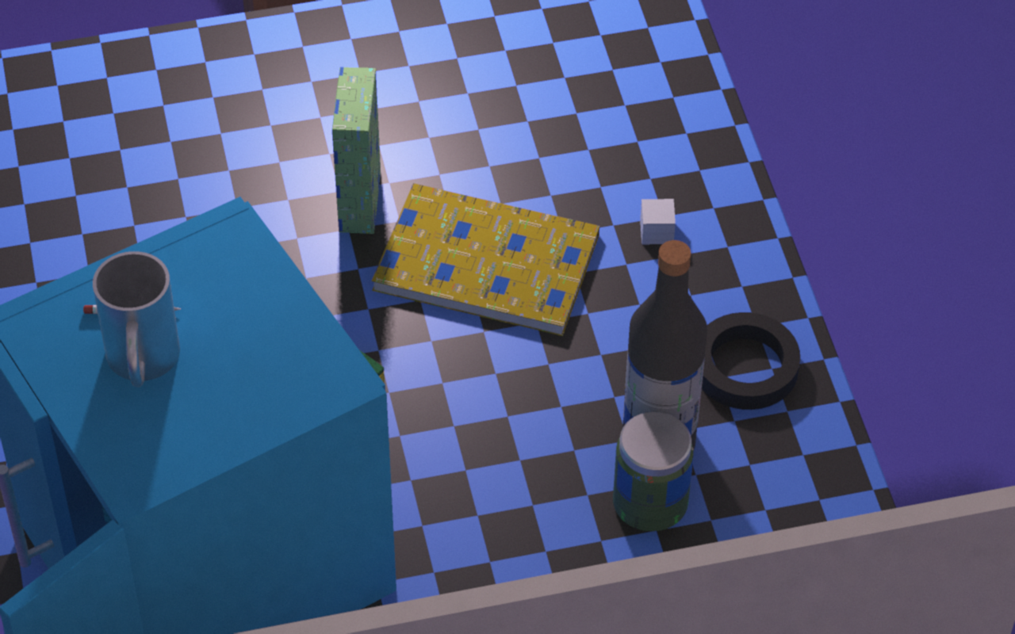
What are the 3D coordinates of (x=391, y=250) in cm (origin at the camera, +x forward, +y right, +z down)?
(285.8, -12.5, -7.1)

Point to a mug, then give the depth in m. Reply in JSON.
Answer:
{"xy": [136, 316], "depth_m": 2.290}

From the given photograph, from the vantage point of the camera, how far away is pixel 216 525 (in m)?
2.351

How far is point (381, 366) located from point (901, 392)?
1.296 metres

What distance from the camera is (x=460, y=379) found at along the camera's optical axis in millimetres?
2772

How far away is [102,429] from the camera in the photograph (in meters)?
2.329

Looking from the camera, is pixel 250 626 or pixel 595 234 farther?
pixel 595 234

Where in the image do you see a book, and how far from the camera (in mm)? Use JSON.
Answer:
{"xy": [486, 259], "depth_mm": 2851}

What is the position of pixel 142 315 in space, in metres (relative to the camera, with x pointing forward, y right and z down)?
(2.292, -0.315, -0.001)

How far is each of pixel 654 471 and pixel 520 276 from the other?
351 mm

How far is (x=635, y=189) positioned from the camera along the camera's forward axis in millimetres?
2937

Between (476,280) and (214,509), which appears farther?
(476,280)

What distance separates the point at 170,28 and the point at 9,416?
2.563 feet

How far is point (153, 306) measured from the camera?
229.0 cm

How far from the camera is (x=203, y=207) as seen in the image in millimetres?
2917

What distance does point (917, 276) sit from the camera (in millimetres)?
3974

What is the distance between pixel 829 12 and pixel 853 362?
71.8cm

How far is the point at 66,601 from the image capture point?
2.264 meters

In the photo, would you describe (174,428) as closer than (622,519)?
Yes
